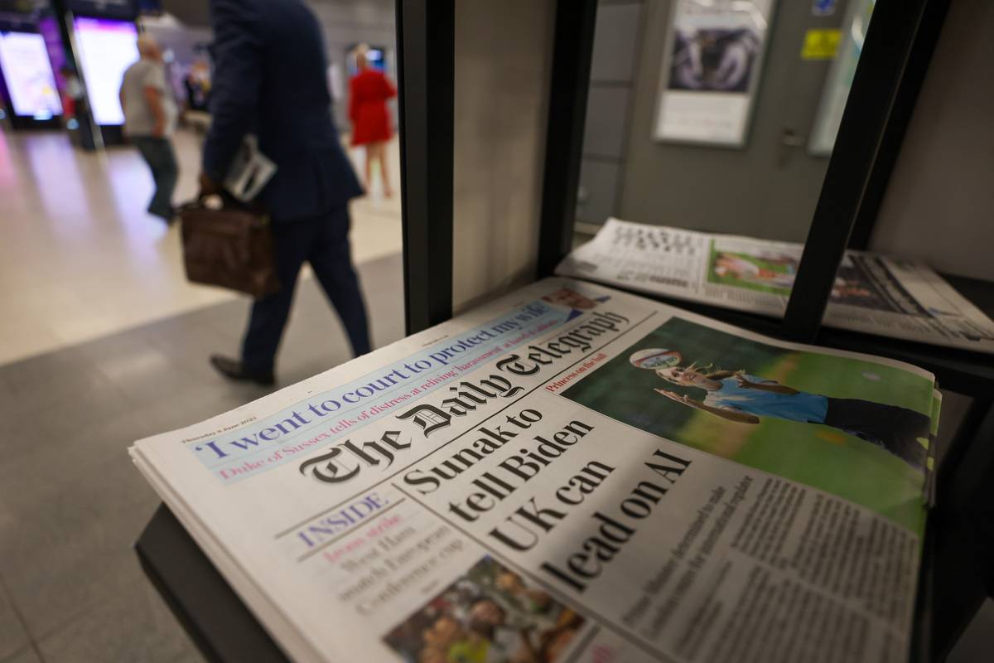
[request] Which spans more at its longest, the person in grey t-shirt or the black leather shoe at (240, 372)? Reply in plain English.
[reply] The person in grey t-shirt is bigger in reality.
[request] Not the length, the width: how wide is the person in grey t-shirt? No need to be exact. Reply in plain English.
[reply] About 0.4 m, judging by the image.
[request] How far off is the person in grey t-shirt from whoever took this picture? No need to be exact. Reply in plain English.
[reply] About 4.9 m from the camera.
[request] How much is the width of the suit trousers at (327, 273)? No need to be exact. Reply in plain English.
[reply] I'd say 0.4 m.
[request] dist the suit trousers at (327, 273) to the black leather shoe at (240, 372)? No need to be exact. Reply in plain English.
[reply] About 0.6 m, straight-line.
